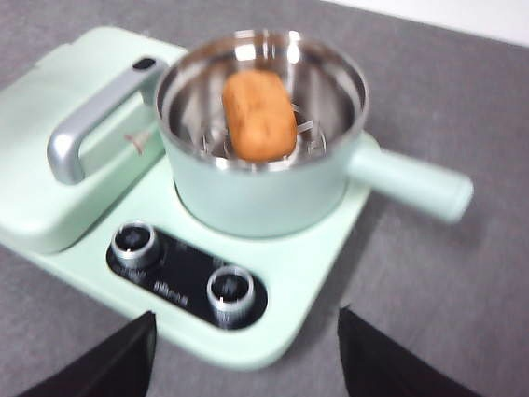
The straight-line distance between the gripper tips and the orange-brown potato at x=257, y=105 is 21.6 cm.
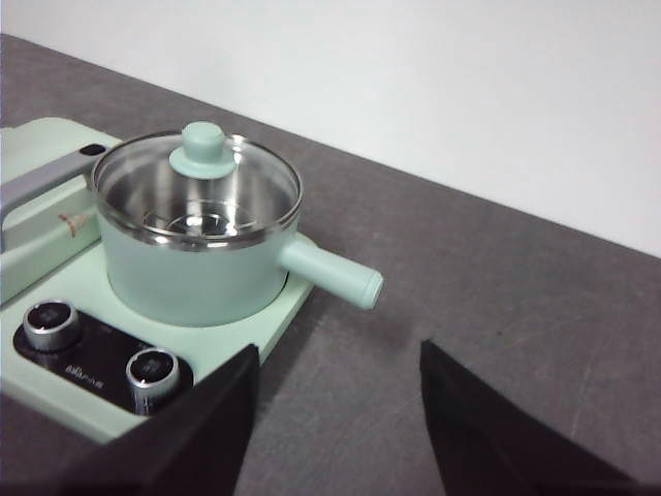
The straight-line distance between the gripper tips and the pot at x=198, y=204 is 31.5 cm.
